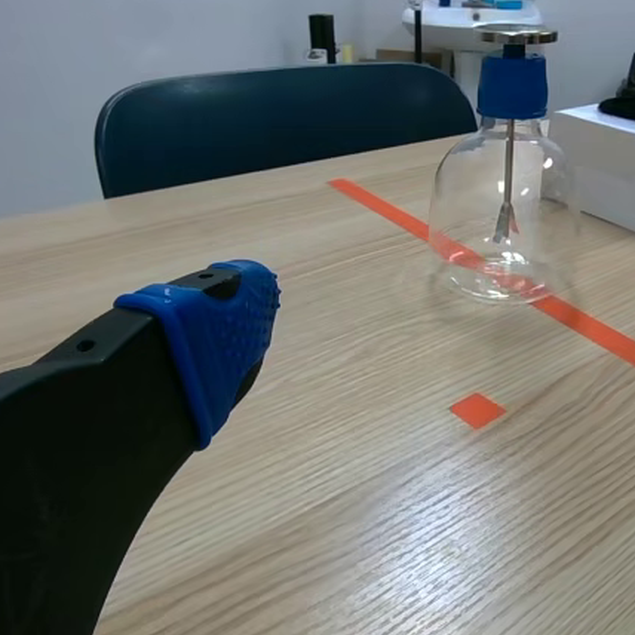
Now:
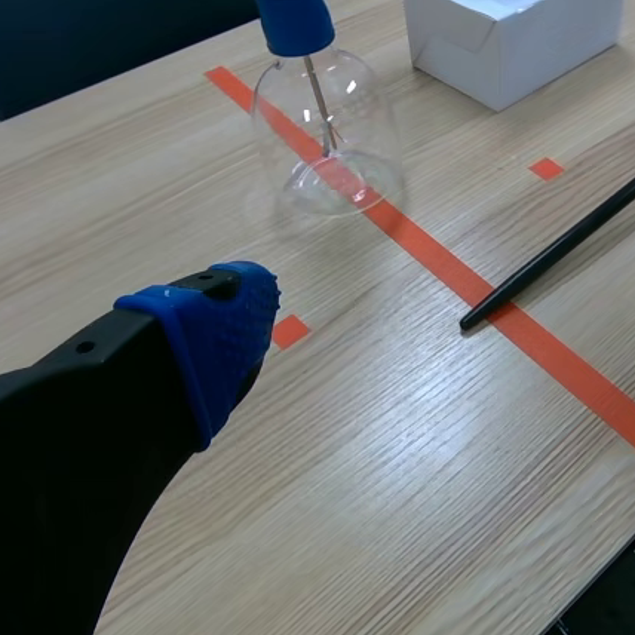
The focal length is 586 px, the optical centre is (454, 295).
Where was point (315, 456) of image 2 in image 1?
[555, 559]
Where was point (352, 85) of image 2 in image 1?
[549, 162]
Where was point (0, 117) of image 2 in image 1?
[109, 195]
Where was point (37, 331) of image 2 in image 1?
hidden
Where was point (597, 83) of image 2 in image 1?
out of view
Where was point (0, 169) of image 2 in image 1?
[111, 234]
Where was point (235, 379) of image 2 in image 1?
on the gripper
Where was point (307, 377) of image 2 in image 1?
[516, 462]
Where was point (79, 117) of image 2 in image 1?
[198, 202]
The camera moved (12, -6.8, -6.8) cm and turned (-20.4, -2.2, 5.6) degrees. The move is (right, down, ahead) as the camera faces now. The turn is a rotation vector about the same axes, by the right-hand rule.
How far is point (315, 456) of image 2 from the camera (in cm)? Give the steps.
Match in image 1: (555, 559)
Lens distortion: small
Without the rotation = (555, 559) rotated by (20.4, 2.2, -5.6) degrees = (583, 325)
Disparity in x = 583 - 315 = 268 px
Pixels from centre = 583 - 454 = 129 px
Depth = (focal length * move right - pixels from centre * move ahead) / disparity = (586 * 12 - 129 * (-6.8)) / 268 = (7032 - (-877.2)) / 268 = 7909.2 / 268 = 29.5 cm
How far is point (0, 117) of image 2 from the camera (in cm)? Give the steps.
Match in image 1: (109, 195)
Lens distortion: too large to triangulate
Depth by eye ~ 54.0 cm
